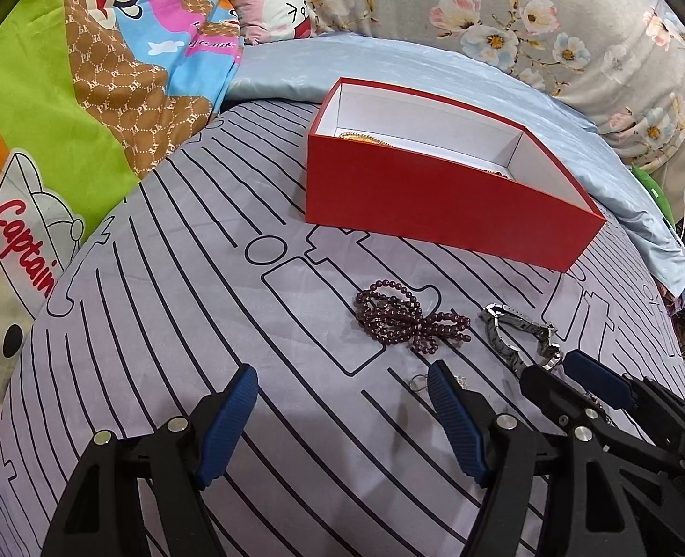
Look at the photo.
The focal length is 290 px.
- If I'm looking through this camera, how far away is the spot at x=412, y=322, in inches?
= 5.8
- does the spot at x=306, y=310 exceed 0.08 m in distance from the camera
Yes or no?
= yes
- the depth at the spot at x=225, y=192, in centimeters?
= 20.3
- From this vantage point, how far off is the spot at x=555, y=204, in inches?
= 5.8
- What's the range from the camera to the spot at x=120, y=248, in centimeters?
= 15.9
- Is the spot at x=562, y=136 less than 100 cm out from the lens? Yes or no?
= yes
